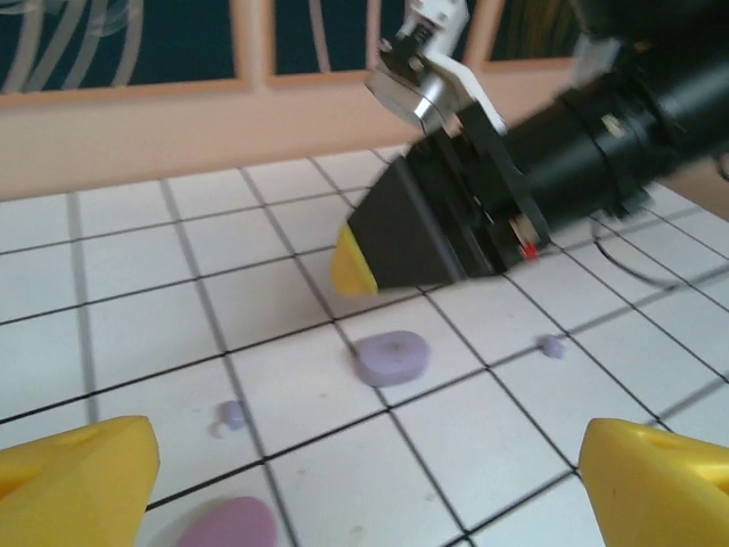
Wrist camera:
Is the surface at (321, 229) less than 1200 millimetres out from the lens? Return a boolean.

true

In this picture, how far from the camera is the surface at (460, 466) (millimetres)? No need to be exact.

approximately 319 millimetres

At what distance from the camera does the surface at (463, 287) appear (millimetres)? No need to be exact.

approximately 465 millimetres

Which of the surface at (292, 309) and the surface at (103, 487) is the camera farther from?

the surface at (292, 309)

